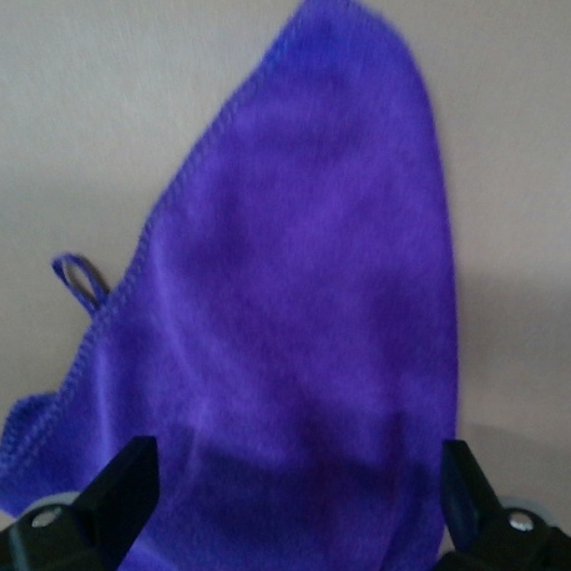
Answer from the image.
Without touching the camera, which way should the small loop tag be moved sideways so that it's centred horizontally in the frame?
Right
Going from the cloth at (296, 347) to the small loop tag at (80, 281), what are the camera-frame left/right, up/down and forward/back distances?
Left: 7.8 cm / up: 2.2 cm / forward: 1.0 cm
